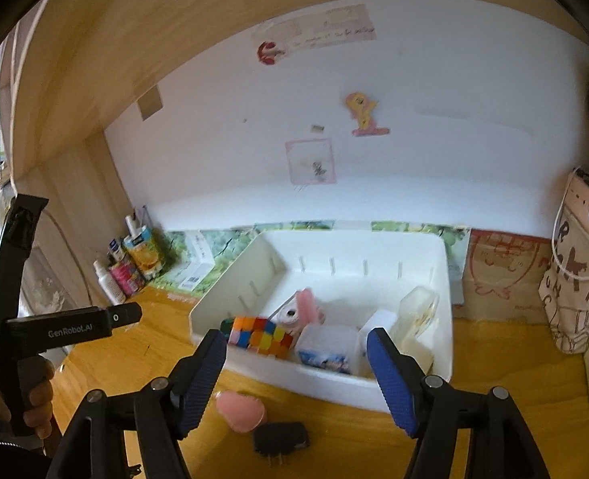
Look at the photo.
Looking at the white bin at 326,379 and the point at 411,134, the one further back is the point at 411,134.
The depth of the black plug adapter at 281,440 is 188 mm.
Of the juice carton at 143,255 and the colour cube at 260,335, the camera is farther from the juice carton.
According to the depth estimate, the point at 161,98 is 381 mm from the camera.
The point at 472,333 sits 256 mm from the camera.
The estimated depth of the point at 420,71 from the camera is 224 mm.
